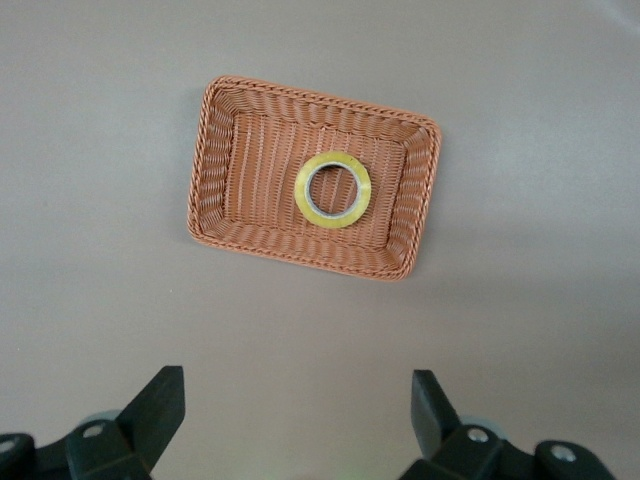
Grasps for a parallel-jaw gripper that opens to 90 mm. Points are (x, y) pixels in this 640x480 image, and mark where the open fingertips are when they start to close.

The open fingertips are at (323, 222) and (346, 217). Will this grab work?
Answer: No

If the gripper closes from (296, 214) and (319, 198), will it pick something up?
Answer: Yes

